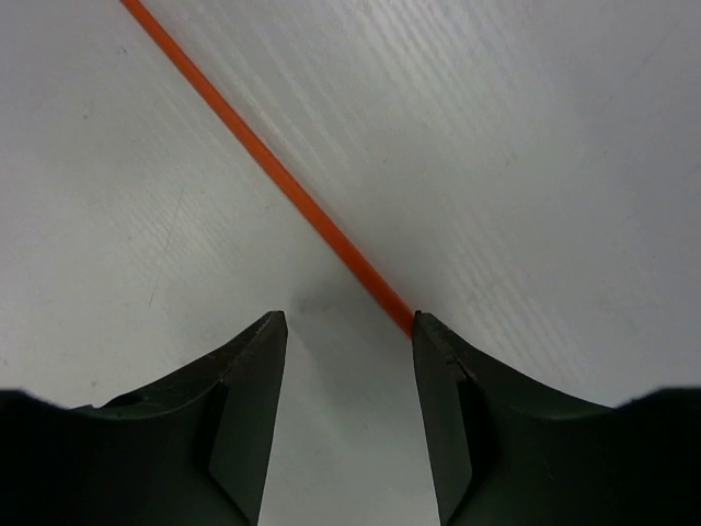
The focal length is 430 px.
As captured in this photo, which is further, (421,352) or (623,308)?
(623,308)

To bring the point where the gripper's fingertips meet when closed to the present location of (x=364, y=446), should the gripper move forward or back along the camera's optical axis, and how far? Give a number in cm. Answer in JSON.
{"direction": "forward", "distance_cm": 2.1}

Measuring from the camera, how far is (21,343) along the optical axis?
16.8cm

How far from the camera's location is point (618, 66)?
133 mm

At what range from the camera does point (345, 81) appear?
0.454 feet

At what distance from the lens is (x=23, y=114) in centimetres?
14.6

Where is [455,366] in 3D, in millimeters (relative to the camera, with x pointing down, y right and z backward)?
(23, 23, -93)

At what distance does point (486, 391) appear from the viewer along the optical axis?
0.250 ft

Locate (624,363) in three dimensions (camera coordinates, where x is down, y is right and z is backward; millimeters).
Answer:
(37, 102, -156)

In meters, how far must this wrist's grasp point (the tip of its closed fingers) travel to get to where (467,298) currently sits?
0.044

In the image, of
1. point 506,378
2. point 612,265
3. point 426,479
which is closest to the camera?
point 506,378

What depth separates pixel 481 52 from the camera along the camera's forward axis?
0.134 m

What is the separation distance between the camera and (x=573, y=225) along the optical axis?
14.5 centimetres

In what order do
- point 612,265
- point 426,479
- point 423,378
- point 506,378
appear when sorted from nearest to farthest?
point 506,378
point 423,378
point 612,265
point 426,479

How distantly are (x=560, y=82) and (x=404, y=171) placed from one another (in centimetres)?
5.6

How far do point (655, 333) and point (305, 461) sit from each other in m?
0.140

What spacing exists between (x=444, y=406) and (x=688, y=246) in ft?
0.370

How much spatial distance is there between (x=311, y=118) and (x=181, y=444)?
0.110 metres

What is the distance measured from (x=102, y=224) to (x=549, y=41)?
0.532 ft

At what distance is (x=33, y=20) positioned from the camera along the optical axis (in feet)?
0.457

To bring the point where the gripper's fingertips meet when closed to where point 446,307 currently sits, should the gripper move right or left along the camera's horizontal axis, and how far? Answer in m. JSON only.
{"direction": "right", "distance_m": 0.036}

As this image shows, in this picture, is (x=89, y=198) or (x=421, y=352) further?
(x=89, y=198)

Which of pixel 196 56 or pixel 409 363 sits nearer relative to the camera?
pixel 196 56

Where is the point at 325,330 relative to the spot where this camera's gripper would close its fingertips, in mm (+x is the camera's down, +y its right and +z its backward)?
(5, -8, -10)

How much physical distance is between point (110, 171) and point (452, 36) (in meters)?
0.123

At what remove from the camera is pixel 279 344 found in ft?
0.446

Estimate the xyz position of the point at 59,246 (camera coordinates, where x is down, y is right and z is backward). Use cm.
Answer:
(-0.6, -10.6, -15.7)
